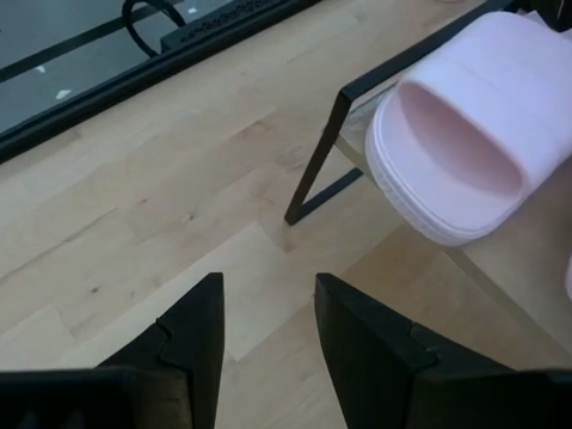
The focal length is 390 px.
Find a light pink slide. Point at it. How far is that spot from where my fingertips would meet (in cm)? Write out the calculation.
Where the fingertips would meet: at (270, 286), depth ~ 11.0 cm
Light pink slide: at (498, 105), depth ~ 20.3 cm
Forward = object depth - fingertip depth = 20.3 - 11.0 = 9.3 cm
Right of the fingertips ~ 13.0 cm
Down from the fingertips ~ -7.9 cm
Distance = sqrt(forward**2 + right**2 + down**2) = sqrt(9.3**2 + 13.0**2 + (-7.9)**2) = 17.8 cm
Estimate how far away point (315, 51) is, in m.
0.499
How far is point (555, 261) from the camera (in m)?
0.223
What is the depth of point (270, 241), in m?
0.379
